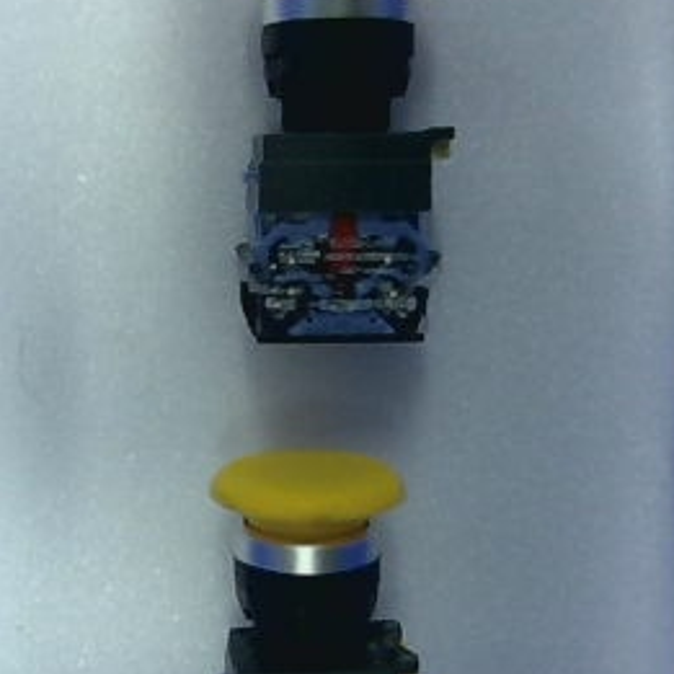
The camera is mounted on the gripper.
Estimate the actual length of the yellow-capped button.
about 3.9 centimeters
